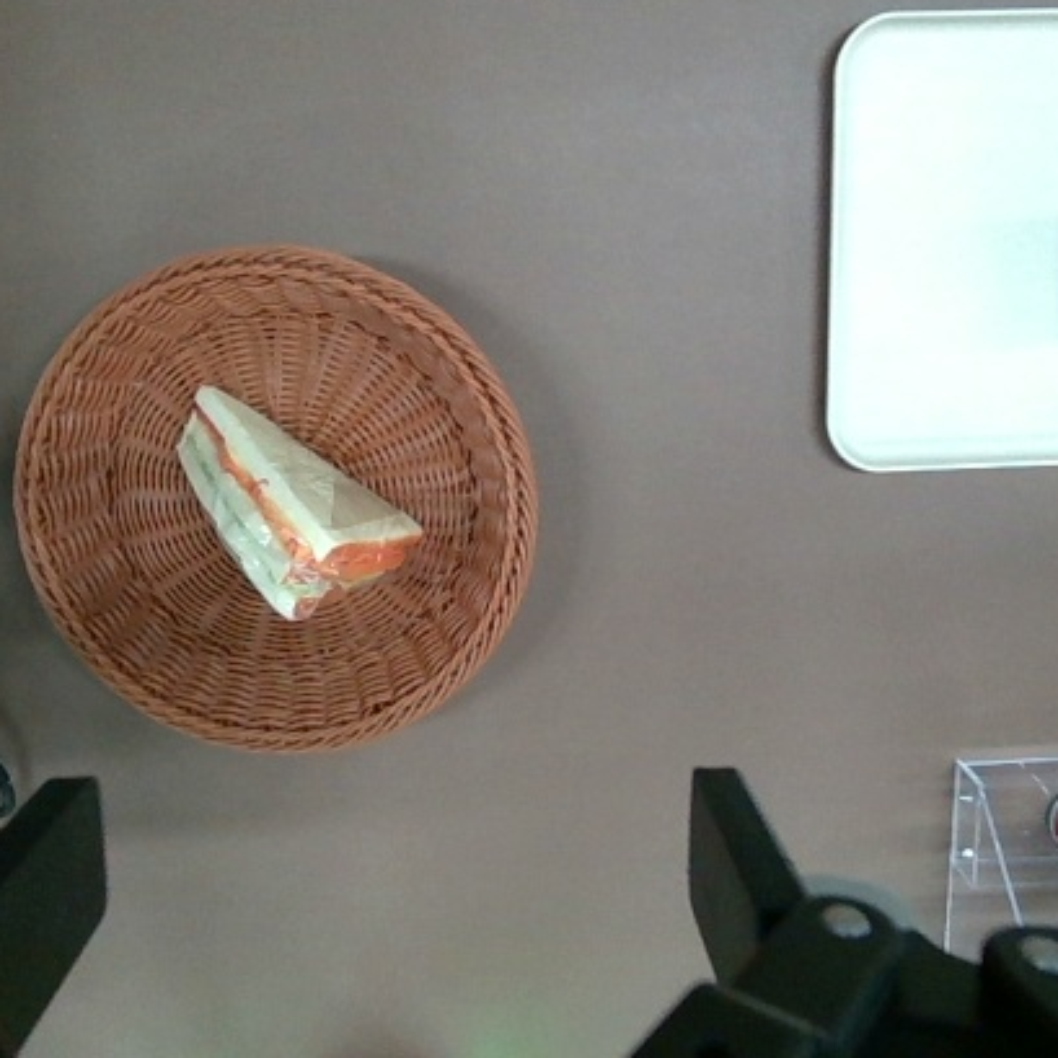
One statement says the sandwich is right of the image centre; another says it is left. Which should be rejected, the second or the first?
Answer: The first.
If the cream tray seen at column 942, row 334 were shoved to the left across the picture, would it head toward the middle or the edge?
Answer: The middle.
